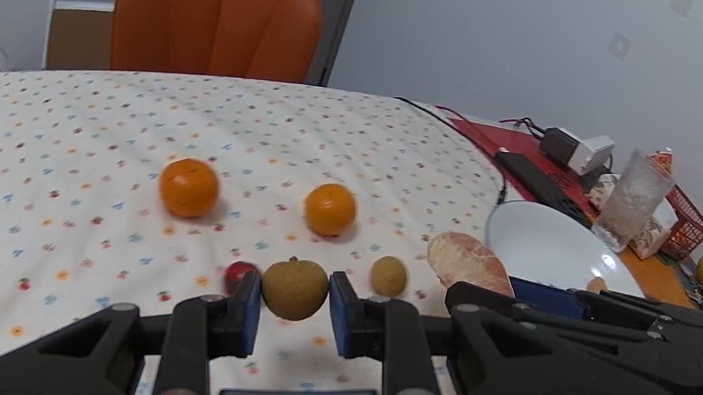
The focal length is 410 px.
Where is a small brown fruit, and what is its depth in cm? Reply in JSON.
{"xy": [294, 289], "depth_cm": 14.6}
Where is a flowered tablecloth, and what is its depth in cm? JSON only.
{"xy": [29, 148], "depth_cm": 29.6}
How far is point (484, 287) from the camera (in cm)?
18.9
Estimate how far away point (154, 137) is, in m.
0.358
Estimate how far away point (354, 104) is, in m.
0.541
